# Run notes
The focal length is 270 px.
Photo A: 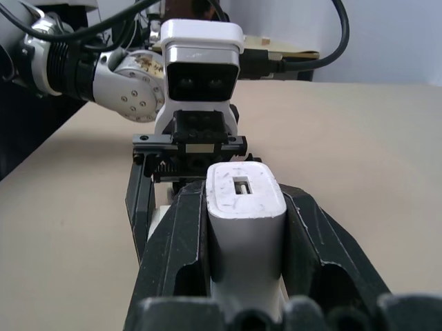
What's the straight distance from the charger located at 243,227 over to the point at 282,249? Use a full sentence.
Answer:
As the crow flies, the charger located at 243,227 to the point at 282,249 is 1.6 cm.
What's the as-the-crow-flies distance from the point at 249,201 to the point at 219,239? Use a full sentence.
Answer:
Measured in 3D, the distance from the point at 249,201 to the point at 219,239 is 1.3 cm.
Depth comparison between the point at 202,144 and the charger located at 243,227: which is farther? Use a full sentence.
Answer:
Given the point at 202,144 and the charger located at 243,227, the farther one from the lens is the point at 202,144.
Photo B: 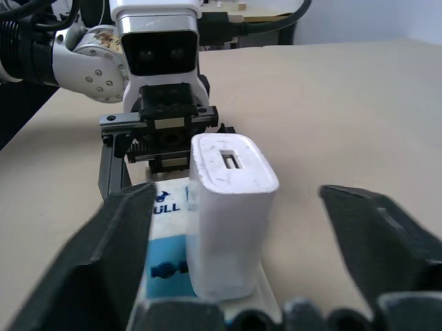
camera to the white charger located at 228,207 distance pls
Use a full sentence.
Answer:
The white charger located at 228,207 appears at a camera distance of 8.0 cm.
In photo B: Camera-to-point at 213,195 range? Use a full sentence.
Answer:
Relative to the camera, the point at 213,195 sits at a depth of 7.8 cm.
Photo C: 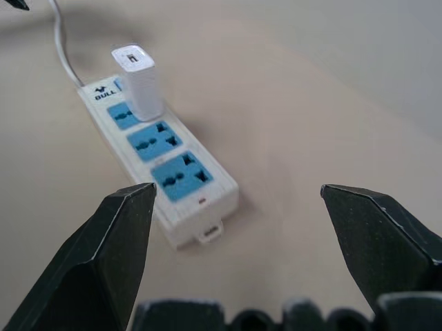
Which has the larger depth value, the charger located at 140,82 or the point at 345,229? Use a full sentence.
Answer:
Of the pair the charger located at 140,82 and the point at 345,229, the one farther out is the charger located at 140,82.
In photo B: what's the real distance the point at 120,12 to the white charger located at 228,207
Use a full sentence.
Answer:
In the real scene, the point at 120,12 and the white charger located at 228,207 are separated by 11.9 cm, point to point.
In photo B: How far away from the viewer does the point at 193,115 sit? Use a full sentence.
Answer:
From the lens, the point at 193,115 is about 17.6 cm away.
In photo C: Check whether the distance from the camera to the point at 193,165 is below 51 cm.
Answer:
Yep
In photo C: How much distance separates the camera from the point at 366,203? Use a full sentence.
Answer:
The point at 366,203 appears at a camera distance of 7.5 cm.
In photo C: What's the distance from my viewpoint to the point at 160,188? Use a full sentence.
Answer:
The depth of the point at 160,188 is 19.0 cm.
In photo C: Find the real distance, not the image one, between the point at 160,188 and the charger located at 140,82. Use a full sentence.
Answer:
The real-world distance between the point at 160,188 and the charger located at 140,82 is approximately 8.2 cm.
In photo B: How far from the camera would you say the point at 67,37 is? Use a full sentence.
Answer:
The estimated depth of the point at 67,37 from the camera is 23.0 cm.
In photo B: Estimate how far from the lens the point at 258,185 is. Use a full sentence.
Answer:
The range from the camera to the point at 258,185 is 8.1 cm.
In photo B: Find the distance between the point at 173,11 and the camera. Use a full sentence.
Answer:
Looking through the camera, the point at 173,11 is about 14.0 cm away.
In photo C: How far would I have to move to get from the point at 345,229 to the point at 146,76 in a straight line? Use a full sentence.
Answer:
The estimated distance from the point at 146,76 to the point at 345,229 is 17.3 cm.
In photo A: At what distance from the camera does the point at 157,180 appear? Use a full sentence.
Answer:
Along the camera's viewing axis, the point at 157,180 is 18.8 cm out.
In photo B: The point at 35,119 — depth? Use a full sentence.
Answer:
The camera's distance to the point at 35,119 comes out to 33.1 cm.
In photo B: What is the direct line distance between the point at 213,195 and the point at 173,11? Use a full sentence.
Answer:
A string stretched from the point at 213,195 to the point at 173,11 would measure 11.0 cm.
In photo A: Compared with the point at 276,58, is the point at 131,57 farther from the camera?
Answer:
Yep
